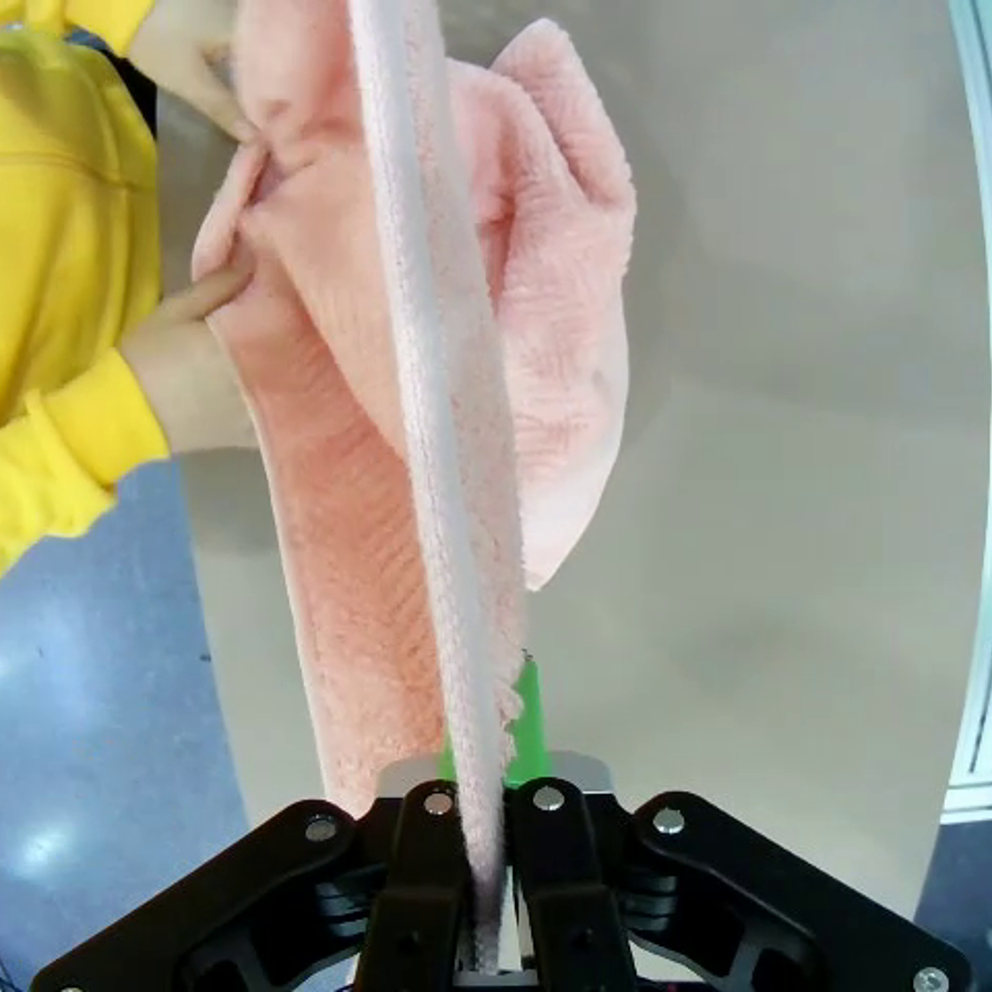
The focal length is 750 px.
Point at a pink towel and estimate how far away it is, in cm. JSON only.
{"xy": [569, 180], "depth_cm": 39.0}
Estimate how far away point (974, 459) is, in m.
0.43
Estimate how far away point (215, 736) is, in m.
1.73
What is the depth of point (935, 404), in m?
0.43
